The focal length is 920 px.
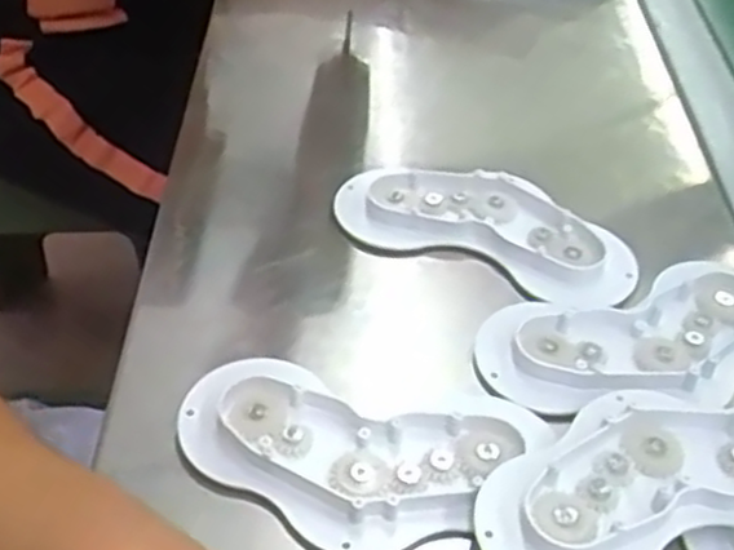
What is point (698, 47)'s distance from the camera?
0.641 metres

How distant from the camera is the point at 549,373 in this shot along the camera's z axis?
1.284 feet

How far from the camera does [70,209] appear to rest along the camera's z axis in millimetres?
848

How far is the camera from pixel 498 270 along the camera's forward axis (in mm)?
440

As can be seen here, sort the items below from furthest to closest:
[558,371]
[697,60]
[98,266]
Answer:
[98,266], [697,60], [558,371]

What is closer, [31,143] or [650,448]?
[650,448]

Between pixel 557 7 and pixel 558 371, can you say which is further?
pixel 557 7

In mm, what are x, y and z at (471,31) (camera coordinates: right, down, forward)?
(81, -190, 722)

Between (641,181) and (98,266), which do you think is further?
(98,266)

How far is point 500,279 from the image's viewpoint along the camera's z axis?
436 mm

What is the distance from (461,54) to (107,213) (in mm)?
342

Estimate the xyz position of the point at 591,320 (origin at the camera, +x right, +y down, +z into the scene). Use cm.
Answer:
(10.0, 2.0, 41.1)

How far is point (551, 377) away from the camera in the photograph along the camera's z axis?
1.282ft

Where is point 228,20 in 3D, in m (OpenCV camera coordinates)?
(-0.103, -0.189, 0.682)

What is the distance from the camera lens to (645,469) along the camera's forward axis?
34.5 centimetres

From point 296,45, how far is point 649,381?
34.3cm

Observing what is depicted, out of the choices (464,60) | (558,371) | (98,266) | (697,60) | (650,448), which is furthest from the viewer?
(98,266)

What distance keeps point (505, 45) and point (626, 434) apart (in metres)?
0.443

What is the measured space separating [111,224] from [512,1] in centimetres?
40.2

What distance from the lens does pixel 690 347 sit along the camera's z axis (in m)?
0.402

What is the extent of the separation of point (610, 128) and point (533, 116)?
2.60 inches

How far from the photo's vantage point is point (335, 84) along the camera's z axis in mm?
569

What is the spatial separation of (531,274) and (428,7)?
349 millimetres
